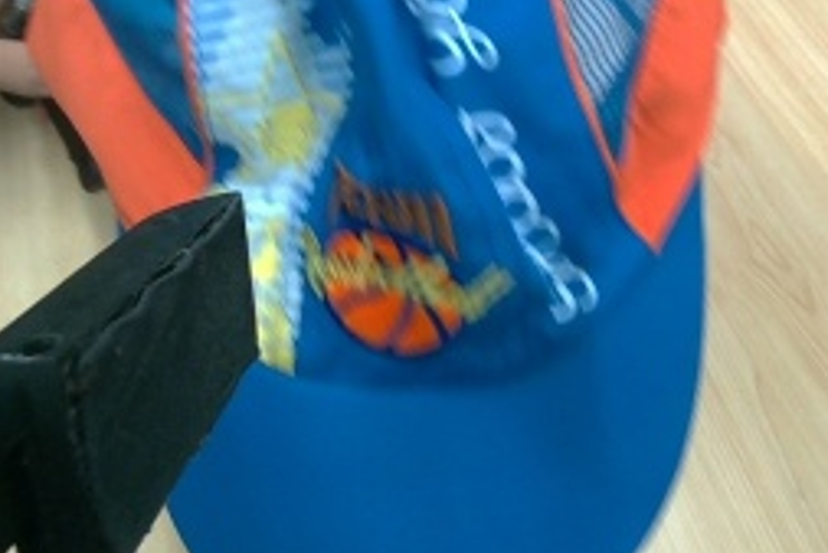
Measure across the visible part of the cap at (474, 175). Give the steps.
True size ≈ 15.1 cm
Opposite edges: (106, 175), (698, 175)
Apparent size = 698 − 106 = 592 px
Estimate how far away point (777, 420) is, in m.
0.354
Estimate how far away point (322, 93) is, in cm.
15.3
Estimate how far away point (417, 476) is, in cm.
16.5
